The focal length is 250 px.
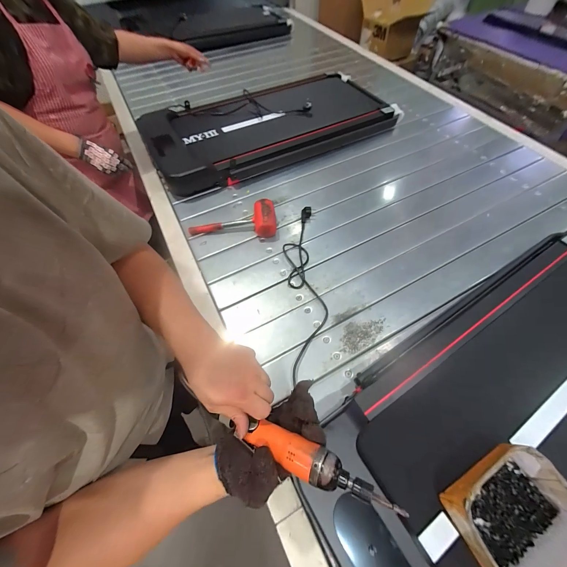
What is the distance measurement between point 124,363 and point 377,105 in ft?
5.251

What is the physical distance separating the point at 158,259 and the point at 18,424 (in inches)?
9.75

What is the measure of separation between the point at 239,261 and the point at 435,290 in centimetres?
63.7

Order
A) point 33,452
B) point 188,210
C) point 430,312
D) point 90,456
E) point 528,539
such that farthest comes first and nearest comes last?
point 188,210, point 430,312, point 528,539, point 90,456, point 33,452

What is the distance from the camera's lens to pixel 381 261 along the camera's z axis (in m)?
0.824

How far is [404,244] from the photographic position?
0.865 metres

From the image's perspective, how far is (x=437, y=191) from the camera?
1.032 metres

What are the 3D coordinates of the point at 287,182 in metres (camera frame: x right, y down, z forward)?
(0.018, -0.425, 1.052)

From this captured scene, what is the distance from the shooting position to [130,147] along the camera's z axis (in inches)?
48.43

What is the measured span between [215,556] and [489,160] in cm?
267.9

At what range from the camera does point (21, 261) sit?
0.664 feet

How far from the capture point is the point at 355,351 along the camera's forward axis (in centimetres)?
67.7

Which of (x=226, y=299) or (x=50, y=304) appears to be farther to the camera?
(x=226, y=299)

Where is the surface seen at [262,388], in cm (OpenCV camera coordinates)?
(-2.8, 14.3, 33.8)

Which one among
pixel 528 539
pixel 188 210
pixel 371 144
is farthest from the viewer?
pixel 371 144

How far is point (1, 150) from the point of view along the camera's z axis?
19.2cm

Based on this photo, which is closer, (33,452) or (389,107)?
(33,452)

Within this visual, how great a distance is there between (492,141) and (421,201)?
77.6 centimetres

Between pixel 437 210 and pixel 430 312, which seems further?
pixel 437 210

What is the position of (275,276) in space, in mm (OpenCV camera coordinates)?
(-25, -22, 802)

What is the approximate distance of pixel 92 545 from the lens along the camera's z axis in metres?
0.280

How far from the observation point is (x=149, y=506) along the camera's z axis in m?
0.311

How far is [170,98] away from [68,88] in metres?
0.861
